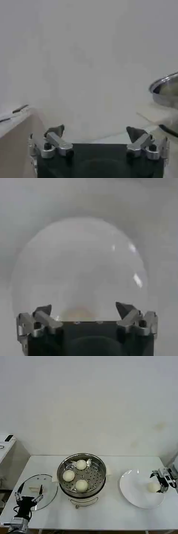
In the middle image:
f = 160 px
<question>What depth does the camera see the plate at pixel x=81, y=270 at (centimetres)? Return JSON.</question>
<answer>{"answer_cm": 35.7}</answer>
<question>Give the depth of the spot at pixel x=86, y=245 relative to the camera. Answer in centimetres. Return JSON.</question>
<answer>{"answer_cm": 35.7}</answer>
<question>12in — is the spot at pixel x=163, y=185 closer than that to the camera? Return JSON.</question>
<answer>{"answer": false}</answer>
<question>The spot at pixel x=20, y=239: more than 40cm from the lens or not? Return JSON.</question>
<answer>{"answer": false}</answer>
